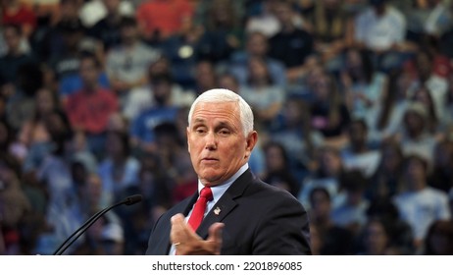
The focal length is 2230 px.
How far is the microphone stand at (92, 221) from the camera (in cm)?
683.2
